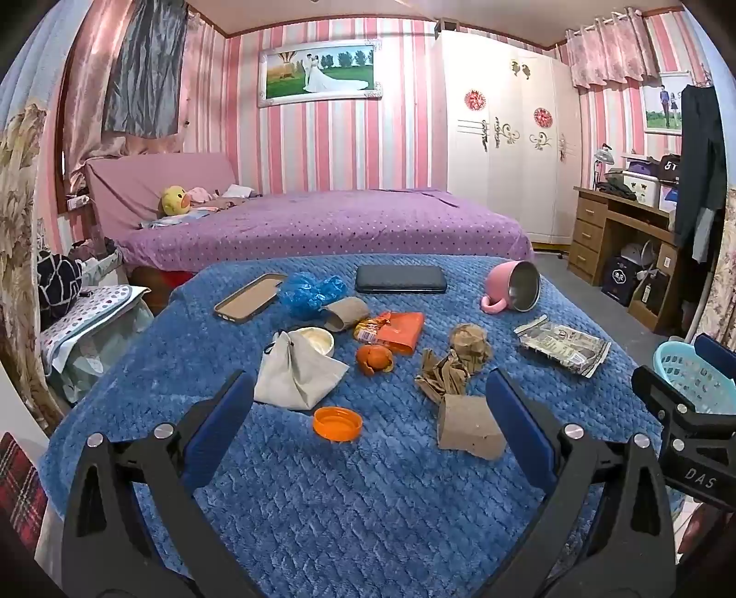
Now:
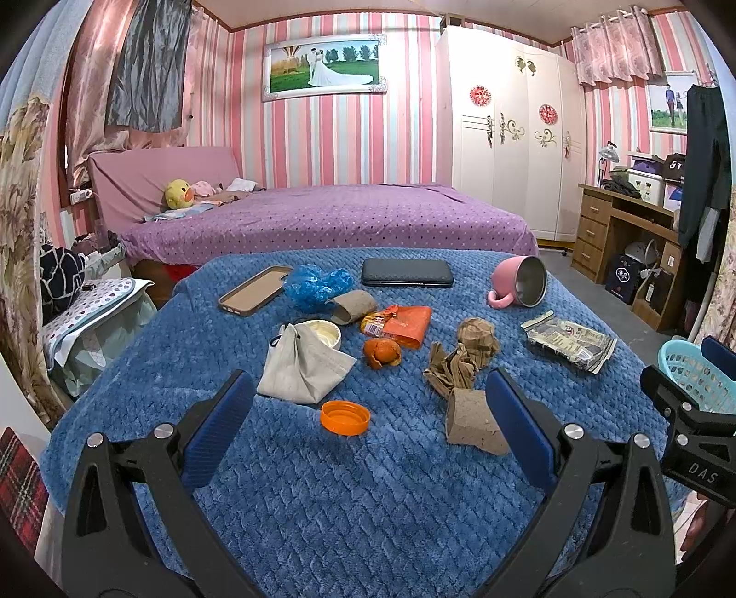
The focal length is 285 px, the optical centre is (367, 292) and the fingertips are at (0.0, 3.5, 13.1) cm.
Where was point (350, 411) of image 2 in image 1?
[342, 417]
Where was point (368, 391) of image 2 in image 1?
[361, 397]
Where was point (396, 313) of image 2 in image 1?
[389, 320]
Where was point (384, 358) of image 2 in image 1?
[377, 364]
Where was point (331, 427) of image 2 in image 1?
[323, 433]
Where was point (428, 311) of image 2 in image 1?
[421, 317]
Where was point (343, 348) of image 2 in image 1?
[336, 355]
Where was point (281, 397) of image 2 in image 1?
[275, 403]
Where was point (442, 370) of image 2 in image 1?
[434, 376]
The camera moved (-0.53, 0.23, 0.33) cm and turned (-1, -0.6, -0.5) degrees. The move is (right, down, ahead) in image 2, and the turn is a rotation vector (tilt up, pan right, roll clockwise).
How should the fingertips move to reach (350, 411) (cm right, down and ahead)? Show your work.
In image 1: (342, 417)
Lens distortion: small
Without the rotation = (342, 417) rotated by (1, 0.6, 0.5) degrees = (344, 411)
Disparity in x = 344 − 350 = -6 px, too small to triangulate
Depth by eye ≈ 22.5 cm
Right of the camera ≈ -1.5 cm
Down from the camera ≈ 10.0 cm
From the fingertips = (right, down, depth) − fingertips = (-1.5, 10.0, 22.5) − (0.0, 3.5, 13.1) = (-1.5, 6.5, 9.4) cm
Between the fingers? no
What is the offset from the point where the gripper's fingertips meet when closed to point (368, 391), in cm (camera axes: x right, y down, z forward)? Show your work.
In image 1: (361, 397)
Lens distortion: small
Without the rotation = (361, 397) rotated by (1, 0.6, 0.5) degrees = (363, 391)
Disparity in x = 363 − 368 = -5 px, too small to triangulate
Depth by eye ≈ 26.0 cm
Right of the camera ≈ 0.1 cm
Down from the camera ≈ 9.4 cm
From the fingertips = (right, down, depth) − fingertips = (0.1, 9.4, 26.0) − (0.0, 3.5, 13.1) = (0.1, 5.9, 12.9) cm
Between the fingers? no
